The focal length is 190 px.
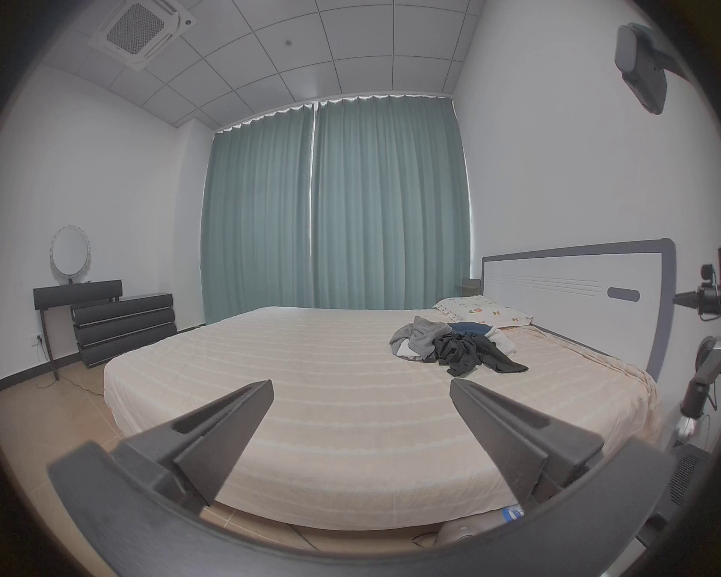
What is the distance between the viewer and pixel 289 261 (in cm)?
205.6

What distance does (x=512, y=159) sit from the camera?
3.185 ft

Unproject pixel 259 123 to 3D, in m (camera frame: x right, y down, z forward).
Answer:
(-1.355, -2.230, 1.963)

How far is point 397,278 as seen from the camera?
1954 millimetres

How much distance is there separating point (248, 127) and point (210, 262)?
1.941 metres

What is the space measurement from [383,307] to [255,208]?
74.03 inches

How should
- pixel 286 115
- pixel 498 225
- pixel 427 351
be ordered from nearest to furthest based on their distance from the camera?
pixel 427 351 < pixel 498 225 < pixel 286 115

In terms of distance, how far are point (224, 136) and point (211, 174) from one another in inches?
24.82

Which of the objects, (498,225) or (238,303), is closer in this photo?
(498,225)

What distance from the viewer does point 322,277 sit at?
2035mm

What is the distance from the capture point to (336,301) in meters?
2.041

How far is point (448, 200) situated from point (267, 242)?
2047 mm

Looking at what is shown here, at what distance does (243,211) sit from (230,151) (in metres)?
1.027

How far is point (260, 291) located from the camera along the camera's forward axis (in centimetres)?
212.8

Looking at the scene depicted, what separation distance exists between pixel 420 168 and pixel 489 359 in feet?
6.465

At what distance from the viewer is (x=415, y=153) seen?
1.809 m

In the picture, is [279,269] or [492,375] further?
[279,269]

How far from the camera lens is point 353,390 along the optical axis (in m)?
0.511

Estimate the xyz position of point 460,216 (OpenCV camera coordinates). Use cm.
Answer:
(106.2, -75.3, 183.9)

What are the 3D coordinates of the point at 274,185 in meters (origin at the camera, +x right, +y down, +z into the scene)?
(-0.998, -1.208, 2.008)

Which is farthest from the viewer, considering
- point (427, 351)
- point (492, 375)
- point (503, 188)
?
point (503, 188)

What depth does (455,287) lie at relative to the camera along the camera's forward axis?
193.7 centimetres
